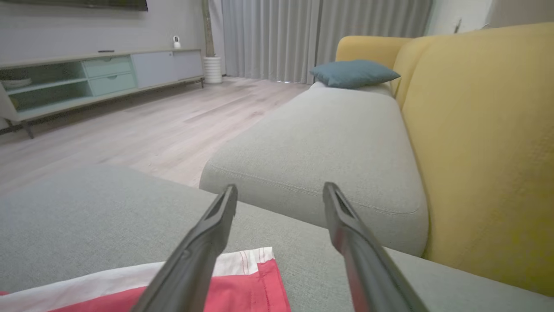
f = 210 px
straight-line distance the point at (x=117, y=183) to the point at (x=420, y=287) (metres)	0.521
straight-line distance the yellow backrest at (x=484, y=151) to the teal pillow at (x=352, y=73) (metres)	1.204
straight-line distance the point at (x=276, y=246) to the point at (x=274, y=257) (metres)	0.030
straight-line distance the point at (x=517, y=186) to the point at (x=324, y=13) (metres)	3.496
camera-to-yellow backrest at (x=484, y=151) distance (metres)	0.331
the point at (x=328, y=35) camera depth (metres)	3.042
